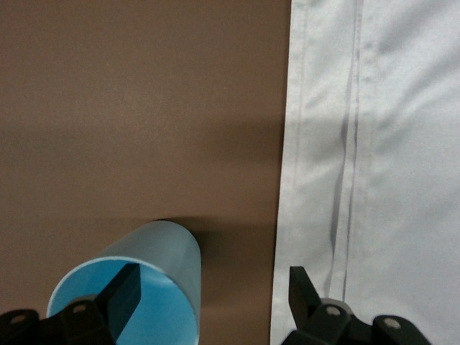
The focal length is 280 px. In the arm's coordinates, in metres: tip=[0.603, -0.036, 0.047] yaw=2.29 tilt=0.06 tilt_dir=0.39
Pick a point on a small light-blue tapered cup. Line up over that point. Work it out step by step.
Small light-blue tapered cup: at (165, 319)
Spot straight below the gripper: (220, 246)
Gap right in the image ≈ -0.036 m
Gap up in the image ≈ -0.038 m
Image right, in the arm's axes = (cos(yaw), sin(yaw)) = (cos(2.29), sin(2.29)) = (-0.659, 0.752)
Image up, in the arm's axes = (-sin(yaw), cos(yaw)) = (-0.752, -0.659)
Move = gap right × image right + gap up × image up = -0.036 × (-0.659, 0.752) + (-0.038) × (-0.752, -0.659) = (0.052, -0.002) m
Target = tip + move = (0.603, -0.036) + (0.052, -0.002) = (0.655, -0.038) m
Distance to move = √(0.052² + (-0.002)²) = 0.052 m
Lined up before the move (within 0.02 m)? 0.052 ≥ 0.02, so no
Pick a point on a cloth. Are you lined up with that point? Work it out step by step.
Cloth: at (369, 215)
Spot straight below the gripper: (220, 246)
Gap right in the image ≈ 0.112 m
Gap up in the image ≈ 0.024 m
Image right, in the arm's axes = (cos(yaw), sin(yaw)) = (cos(2.29), sin(2.29)) = (-0.659, 0.752)
Image up, in the arm's axes = (-sin(yaw), cos(yaw)) = (-0.752, -0.659)
Move = gap right × image right + gap up × image up = 0.112 × (-0.659, 0.752) + 0.024 × (-0.752, -0.659) = (-0.092, 0.068) m
Target = tip + move = (0.603, -0.036) + (-0.092, 0.068) = (0.511, 0.032) m
Distance to move = √((-0.092)² + 0.068²) = 0.114 m
Lined up (within 0.02 m)? 0.114 ≥ 0.02, so no
